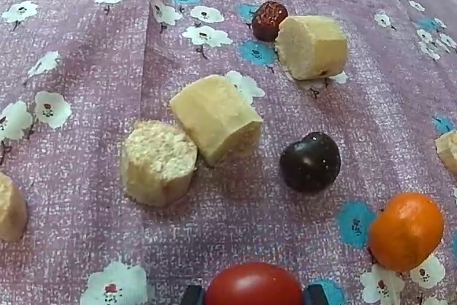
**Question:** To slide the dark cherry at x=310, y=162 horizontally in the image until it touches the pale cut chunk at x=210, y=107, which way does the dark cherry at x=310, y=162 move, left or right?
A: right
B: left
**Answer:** B

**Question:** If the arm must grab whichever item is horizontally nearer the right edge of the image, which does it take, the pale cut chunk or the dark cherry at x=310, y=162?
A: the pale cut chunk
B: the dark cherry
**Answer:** B

